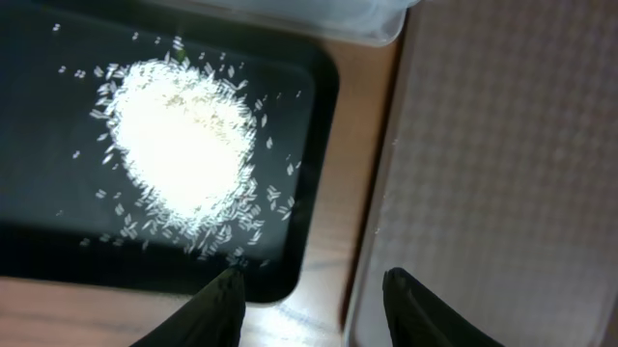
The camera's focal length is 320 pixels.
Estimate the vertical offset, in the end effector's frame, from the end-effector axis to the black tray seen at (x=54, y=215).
Down: 2.2 inches.

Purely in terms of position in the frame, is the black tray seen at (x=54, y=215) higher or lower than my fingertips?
Higher.

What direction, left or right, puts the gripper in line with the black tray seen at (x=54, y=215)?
Left.

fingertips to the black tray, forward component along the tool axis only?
~4.8 inches.

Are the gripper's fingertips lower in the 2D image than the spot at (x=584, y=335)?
No.

